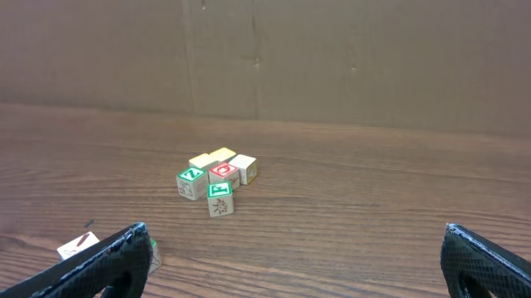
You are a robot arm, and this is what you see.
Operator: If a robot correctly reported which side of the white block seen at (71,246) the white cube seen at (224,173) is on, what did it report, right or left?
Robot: right
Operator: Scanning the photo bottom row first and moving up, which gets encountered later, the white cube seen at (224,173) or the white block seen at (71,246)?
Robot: the white cube
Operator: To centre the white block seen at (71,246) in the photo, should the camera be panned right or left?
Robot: left
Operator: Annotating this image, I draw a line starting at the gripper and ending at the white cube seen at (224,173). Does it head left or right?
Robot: left
